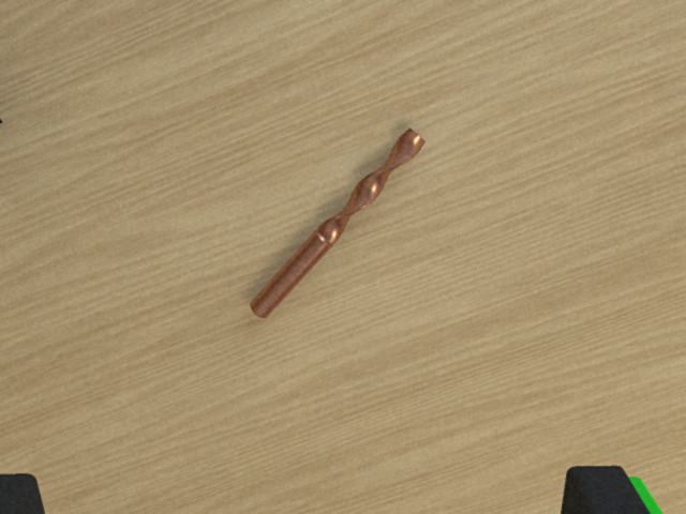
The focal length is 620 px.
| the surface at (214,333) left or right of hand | Left |
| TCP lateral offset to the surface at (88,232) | Left: 4.4 inches |
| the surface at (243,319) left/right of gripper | Left |
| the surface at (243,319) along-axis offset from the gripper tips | 7.0 inches |
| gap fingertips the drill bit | 6.8 inches |
